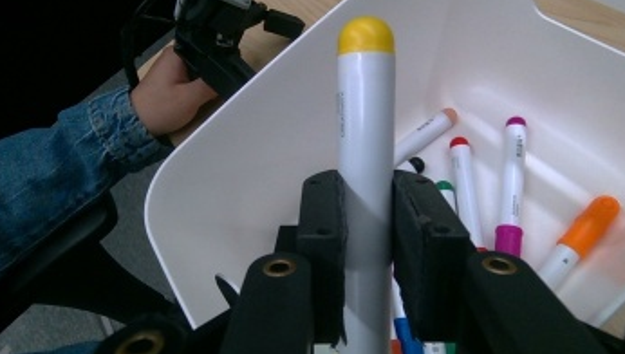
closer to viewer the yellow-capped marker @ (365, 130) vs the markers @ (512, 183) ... The yellow-capped marker.
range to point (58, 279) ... 42 cm.
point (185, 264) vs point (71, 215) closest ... Point (185, 264).
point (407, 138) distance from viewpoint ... 31 cm.
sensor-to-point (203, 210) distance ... 23 cm.
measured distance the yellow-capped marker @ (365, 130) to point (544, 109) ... 25 cm.
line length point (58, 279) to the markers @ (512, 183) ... 44 cm.
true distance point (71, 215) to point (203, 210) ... 24 cm.
